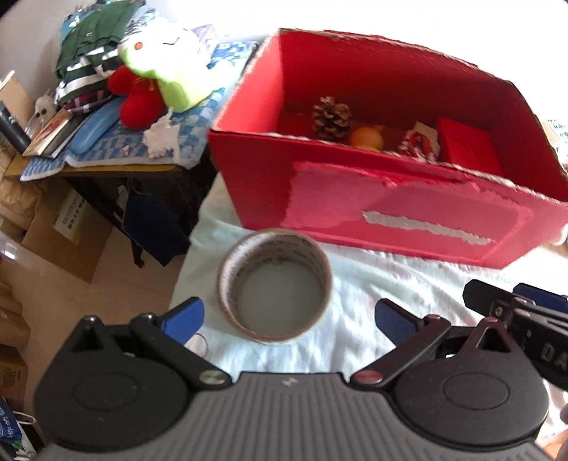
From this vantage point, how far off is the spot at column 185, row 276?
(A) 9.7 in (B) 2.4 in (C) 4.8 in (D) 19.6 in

A

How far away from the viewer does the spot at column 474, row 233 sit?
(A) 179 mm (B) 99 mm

A

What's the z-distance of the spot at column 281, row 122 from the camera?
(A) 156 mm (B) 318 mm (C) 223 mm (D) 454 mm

B

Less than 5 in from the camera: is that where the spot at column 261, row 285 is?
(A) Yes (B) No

B

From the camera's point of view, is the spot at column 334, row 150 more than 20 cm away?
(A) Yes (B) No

B

